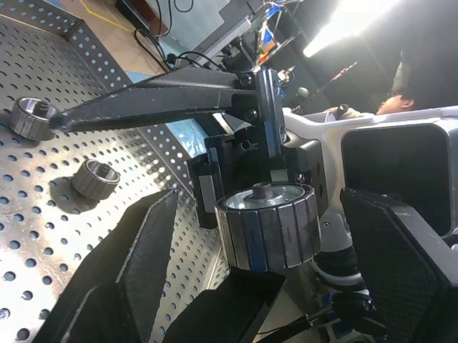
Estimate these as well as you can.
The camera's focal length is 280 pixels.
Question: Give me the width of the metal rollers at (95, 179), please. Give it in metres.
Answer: roughly 0.033 metres

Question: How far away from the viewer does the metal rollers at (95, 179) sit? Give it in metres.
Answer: roughly 0.236 metres

